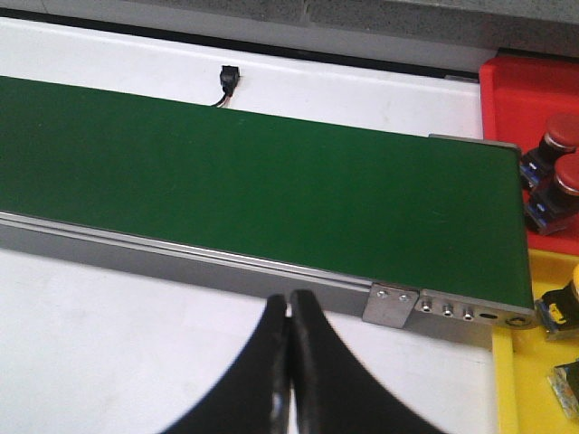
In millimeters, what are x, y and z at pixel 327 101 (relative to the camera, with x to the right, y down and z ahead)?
(48, -123, 522)

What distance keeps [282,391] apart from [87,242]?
32.6cm

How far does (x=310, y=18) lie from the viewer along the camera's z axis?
51.0cm

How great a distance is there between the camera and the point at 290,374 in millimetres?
89

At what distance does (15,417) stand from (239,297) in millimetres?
186

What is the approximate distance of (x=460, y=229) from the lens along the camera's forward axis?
34.2cm

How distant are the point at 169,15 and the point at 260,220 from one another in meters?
0.362

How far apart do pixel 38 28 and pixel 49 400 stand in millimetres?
495

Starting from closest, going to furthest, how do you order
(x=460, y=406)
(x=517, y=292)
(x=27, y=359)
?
1. (x=517, y=292)
2. (x=460, y=406)
3. (x=27, y=359)

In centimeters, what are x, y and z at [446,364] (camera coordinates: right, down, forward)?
(12.5, 12.4, 35.2)

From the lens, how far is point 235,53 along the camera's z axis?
1.878 ft

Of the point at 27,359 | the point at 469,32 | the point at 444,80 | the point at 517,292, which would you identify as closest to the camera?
the point at 517,292

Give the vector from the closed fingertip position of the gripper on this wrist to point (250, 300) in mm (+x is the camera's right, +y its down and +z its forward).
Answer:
(-35, 49, 268)

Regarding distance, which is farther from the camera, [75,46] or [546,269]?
[75,46]

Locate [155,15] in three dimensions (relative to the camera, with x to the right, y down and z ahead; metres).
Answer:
(-0.169, -0.245, 0.576)

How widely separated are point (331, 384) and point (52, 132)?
40.7 cm

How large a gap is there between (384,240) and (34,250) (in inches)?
12.34

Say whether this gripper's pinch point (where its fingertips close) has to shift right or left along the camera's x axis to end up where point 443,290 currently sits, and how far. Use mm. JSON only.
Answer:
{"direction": "right", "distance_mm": 107}

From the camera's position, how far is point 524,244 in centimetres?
33.5

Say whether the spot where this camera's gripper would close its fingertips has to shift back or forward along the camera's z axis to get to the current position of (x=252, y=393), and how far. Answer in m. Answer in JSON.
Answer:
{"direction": "back", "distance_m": 0.046}

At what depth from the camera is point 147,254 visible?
0.360m

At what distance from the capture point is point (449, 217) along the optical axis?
348 mm

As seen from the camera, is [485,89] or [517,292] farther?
[485,89]

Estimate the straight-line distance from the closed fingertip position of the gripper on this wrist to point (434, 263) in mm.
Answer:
233

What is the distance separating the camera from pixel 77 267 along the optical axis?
404 millimetres

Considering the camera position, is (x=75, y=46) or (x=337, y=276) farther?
(x=75, y=46)

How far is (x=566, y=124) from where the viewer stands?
1.282 ft
